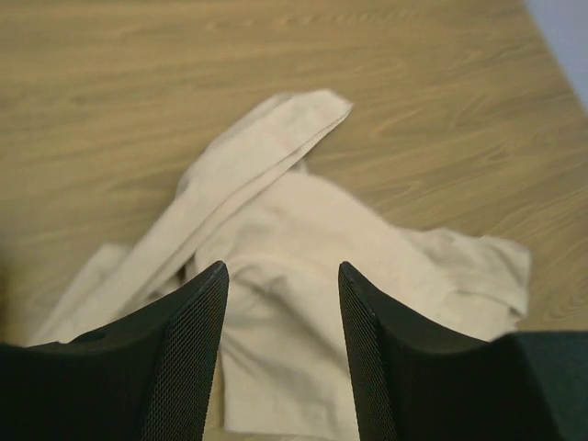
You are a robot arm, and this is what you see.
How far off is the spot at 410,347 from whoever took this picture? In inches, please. 2.4 inches.
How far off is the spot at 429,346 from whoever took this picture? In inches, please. 2.5 inches.
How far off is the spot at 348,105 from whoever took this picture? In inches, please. 16.9 inches.
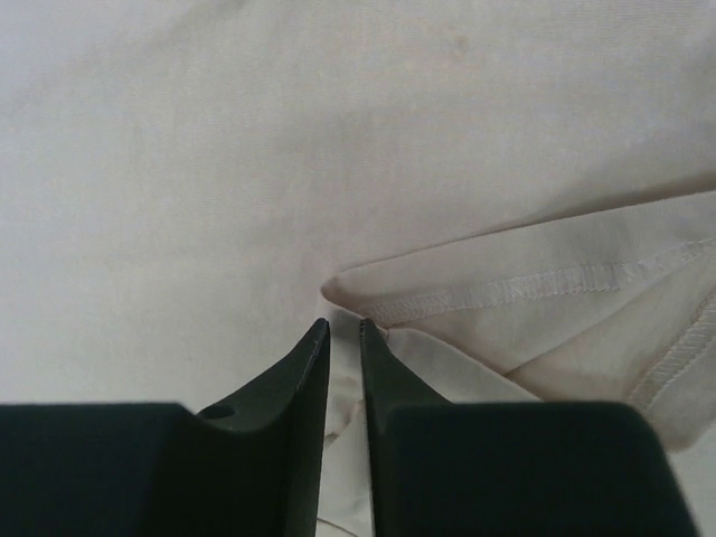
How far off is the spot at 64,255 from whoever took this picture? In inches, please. 7.5 inches.
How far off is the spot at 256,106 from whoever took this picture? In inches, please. 6.2 inches.
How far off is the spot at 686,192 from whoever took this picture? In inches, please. 5.4 inches.
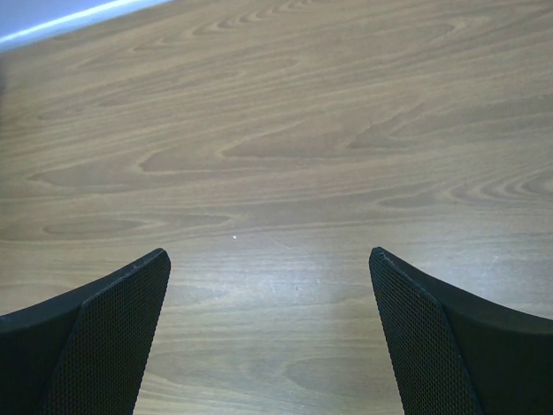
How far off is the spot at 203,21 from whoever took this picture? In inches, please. 17.1 inches.
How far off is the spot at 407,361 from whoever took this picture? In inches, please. 4.2 inches.
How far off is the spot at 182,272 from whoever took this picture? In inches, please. 13.8 inches.
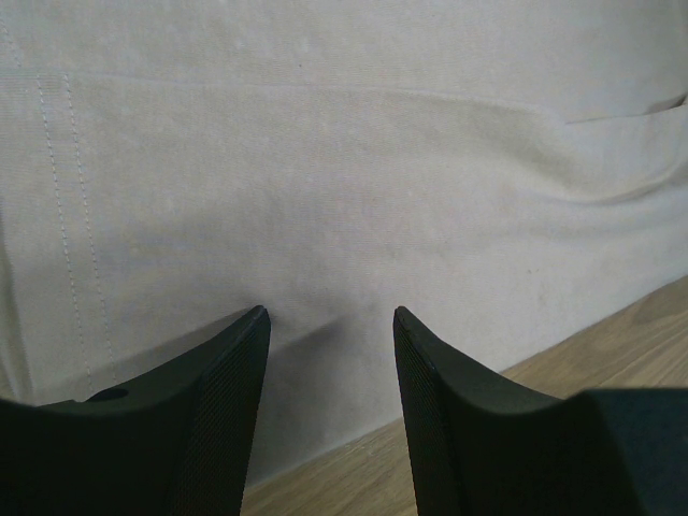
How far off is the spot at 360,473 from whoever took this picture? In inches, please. 6.7 inches.
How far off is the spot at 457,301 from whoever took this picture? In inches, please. 7.6 inches.
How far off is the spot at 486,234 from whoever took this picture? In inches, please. 8.0 inches.
